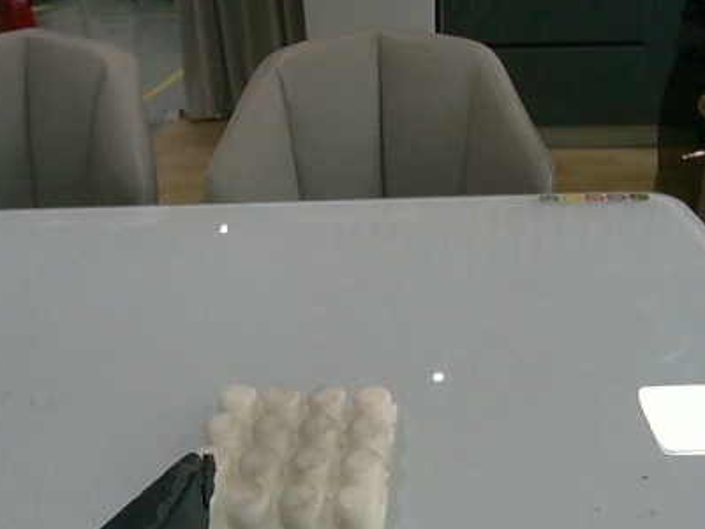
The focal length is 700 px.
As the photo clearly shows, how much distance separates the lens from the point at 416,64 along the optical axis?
1.001 metres

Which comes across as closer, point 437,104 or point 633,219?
point 633,219

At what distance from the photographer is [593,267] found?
71.0cm

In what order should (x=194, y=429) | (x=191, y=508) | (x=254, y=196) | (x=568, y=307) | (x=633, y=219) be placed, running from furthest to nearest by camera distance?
(x=254, y=196)
(x=633, y=219)
(x=568, y=307)
(x=194, y=429)
(x=191, y=508)

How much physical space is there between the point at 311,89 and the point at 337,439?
0.634 metres

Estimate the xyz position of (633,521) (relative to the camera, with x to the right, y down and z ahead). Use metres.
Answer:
(0.174, 0.159, 0.414)

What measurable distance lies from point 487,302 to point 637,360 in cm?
15.3

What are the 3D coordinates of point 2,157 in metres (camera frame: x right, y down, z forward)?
(-0.521, -0.158, 1.103)

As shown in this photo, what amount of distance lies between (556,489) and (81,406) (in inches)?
14.12

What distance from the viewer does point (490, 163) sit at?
94.9 cm

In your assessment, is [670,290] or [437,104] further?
[437,104]

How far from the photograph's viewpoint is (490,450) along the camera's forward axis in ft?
1.568

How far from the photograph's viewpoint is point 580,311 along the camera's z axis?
25.12 inches

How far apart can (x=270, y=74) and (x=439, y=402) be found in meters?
0.634

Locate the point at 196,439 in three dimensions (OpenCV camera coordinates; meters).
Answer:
(-0.110, 0.125, 0.504)

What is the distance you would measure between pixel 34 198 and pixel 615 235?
33.72 inches

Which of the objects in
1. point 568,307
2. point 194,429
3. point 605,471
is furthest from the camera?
point 568,307

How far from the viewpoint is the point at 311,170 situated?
40.16 inches

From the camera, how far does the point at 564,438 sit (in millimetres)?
485

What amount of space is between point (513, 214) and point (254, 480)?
1.628ft

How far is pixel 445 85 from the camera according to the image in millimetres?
985

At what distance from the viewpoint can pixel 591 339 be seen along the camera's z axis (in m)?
0.595

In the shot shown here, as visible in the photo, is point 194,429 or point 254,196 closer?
point 194,429
